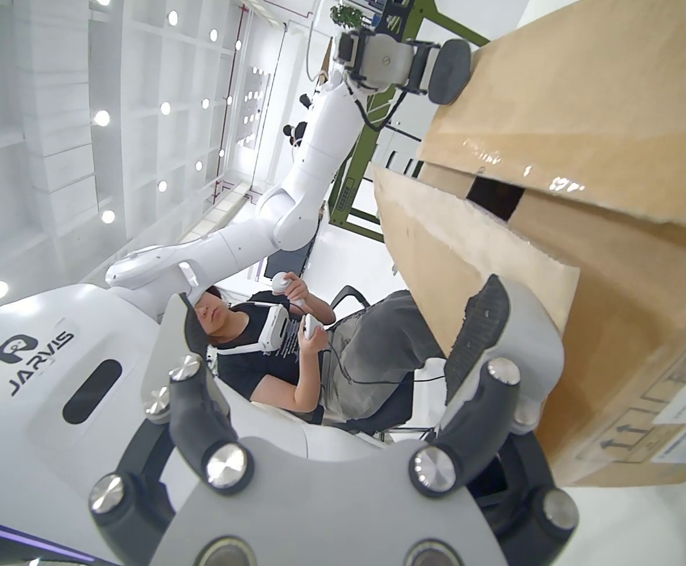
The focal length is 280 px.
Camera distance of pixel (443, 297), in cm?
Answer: The depth is 15 centimetres.
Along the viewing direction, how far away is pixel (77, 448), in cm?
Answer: Estimated at 23 centimetres.
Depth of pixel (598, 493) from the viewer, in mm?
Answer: It's about 209 millimetres away.
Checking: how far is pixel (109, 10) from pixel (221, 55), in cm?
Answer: My estimate is 260 centimetres.
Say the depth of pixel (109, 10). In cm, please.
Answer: Depth: 328 centimetres.
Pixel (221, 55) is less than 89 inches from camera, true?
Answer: no
